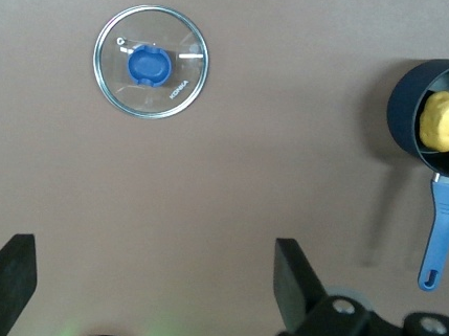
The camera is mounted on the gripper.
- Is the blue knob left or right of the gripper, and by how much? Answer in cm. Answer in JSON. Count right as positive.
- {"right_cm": -3.5}
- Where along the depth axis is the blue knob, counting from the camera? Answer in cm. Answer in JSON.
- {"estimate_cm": 55.9}
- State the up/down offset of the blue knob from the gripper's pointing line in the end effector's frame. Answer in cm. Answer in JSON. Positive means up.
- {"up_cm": 8.7}
